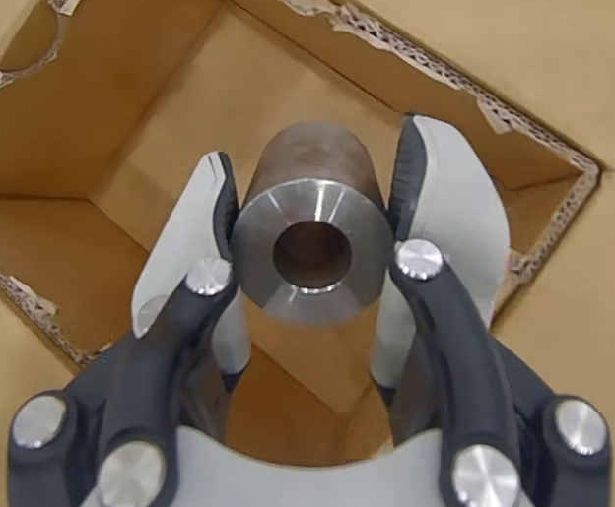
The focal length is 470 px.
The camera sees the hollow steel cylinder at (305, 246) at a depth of 11.1 cm.
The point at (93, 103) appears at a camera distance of 34.1 cm.
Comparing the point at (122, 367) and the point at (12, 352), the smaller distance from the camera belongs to the point at (122, 367).
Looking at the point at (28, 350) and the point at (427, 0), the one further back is the point at (28, 350).
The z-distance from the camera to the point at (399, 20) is 20.3 cm.
